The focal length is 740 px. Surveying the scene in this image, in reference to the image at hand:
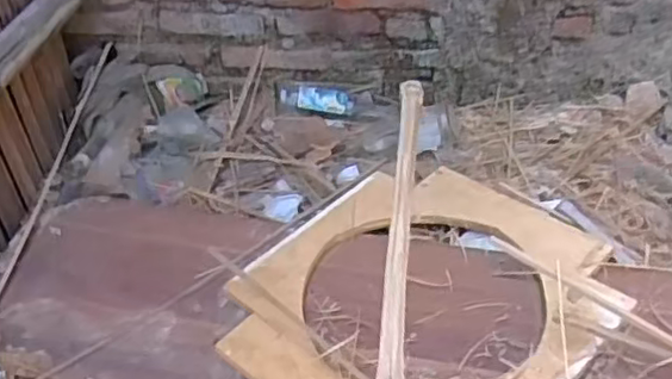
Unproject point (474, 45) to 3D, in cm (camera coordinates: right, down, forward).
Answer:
(24.9, -25.6, 136.5)

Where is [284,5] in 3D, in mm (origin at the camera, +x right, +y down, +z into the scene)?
(-97, -337, 1387)

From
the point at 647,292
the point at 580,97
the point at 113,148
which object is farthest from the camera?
the point at 580,97

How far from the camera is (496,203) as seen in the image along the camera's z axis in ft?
3.786

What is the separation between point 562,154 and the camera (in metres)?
1.253

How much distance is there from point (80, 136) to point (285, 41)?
421mm

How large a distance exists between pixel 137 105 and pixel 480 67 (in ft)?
2.093

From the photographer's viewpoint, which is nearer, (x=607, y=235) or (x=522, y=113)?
(x=607, y=235)

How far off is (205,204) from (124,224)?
14.0 cm

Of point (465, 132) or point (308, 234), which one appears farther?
point (465, 132)

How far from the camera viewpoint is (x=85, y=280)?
1.087m

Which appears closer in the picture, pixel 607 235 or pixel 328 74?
pixel 607 235

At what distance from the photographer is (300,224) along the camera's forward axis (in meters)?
1.155

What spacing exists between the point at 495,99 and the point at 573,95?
5.64 inches

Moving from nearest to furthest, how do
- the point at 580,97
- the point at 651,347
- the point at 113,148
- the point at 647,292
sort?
the point at 651,347, the point at 647,292, the point at 113,148, the point at 580,97

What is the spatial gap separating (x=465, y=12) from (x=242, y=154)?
462 millimetres

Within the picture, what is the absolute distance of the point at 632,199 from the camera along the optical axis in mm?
1171

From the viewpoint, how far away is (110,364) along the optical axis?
976 mm

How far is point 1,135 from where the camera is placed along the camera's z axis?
1.179 meters

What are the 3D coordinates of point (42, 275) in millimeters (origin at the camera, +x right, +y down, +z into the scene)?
(-443, 130, 1091)

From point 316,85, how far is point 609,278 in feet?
2.222

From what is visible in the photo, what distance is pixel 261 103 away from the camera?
1.431m

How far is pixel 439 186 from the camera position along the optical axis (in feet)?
3.899
